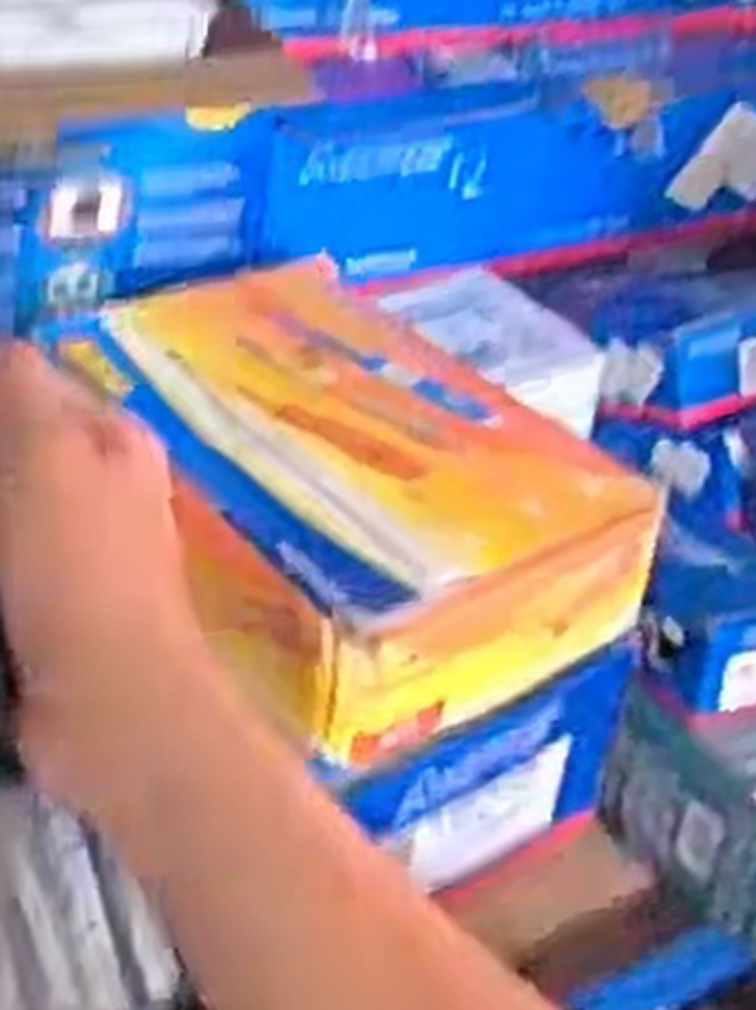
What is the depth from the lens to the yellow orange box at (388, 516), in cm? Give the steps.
Edges: (255, 269), (495, 710)
Physical size parallel to the image plane ≈ 17.1 cm
Apparent size = √((495 - 255)² + (710 - 269)²) = 502 px
Focal length ≈ 1740 px
Distance = focal length · physical size / apparent size = 1740 · 17.1 / 502 = 59.3 cm
